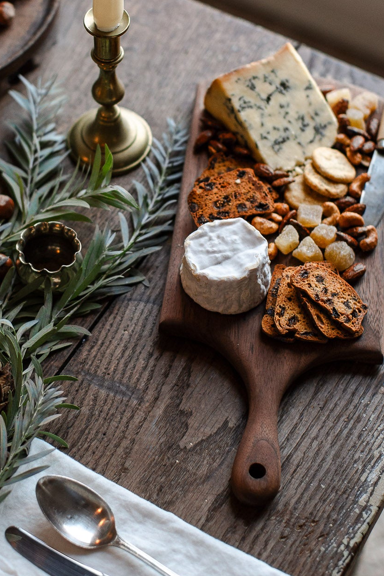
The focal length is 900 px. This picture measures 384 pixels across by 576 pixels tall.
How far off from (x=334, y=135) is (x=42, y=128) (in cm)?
40

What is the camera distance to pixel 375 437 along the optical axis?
1022 millimetres

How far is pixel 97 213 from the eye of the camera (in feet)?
3.84

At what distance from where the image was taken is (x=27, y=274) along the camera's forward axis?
105cm

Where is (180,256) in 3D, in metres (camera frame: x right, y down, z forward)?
(-0.01, -0.04, 1.10)

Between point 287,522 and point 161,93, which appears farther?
point 161,93

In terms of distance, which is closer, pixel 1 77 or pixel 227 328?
pixel 227 328

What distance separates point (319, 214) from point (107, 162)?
27cm

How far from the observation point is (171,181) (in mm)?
1203

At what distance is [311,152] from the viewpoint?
1201 millimetres

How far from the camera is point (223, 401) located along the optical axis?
1031 millimetres

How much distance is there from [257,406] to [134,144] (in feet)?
1.35

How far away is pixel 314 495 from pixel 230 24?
0.76 meters

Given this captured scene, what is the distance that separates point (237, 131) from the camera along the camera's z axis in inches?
47.2

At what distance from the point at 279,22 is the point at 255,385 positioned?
5.60ft

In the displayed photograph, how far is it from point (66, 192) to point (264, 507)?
45 cm

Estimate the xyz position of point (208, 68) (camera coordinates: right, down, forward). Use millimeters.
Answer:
(26, -327, 1325)

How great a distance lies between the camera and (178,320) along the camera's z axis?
1054mm

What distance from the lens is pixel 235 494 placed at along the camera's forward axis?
97 centimetres

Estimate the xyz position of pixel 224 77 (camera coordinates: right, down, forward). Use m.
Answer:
(0.04, -0.28, 1.18)
